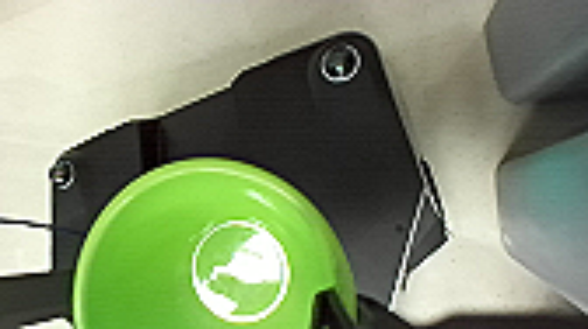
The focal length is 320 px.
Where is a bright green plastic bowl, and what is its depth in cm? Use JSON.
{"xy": [211, 253], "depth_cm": 17.3}
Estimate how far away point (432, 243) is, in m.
0.439
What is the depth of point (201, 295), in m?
0.166
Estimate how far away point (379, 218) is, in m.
0.380
